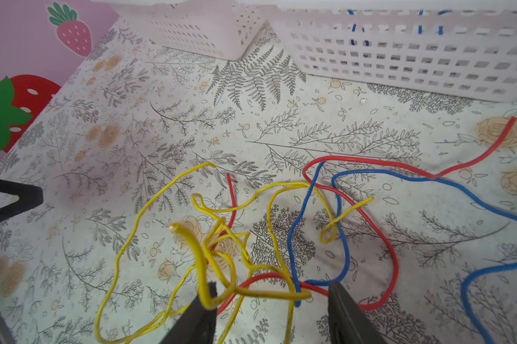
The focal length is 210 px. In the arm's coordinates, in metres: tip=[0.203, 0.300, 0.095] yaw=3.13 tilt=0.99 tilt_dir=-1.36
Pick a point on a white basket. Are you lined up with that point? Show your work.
White basket: at (190, 20)
Going straight down, the gripper lands at: (302, 293)
Error right in the picture ≈ -0.090 m
Error up in the picture ≈ 0.248 m
Picture right, in the arm's axes = (cos(yaw), sin(yaw)) = (cos(3.13), sin(3.13)) = (-1.000, 0.012)
Picture up, in the arm's axes = (-sin(yaw), cos(yaw)) = (-0.012, -1.000)
Move = error right × picture right + error up × picture up = -0.090 × (-1.000, 0.012) + 0.248 × (-0.012, -1.000) = (0.087, -0.249) m
Goal = tip + move = (0.203, 0.300) + (0.087, -0.249) = (0.290, 0.051) m
Distance to move = √(0.087² + (-0.249)²) = 0.264 m
Lined up (within 0.02 m)? 0.264 ≥ 0.02, so no
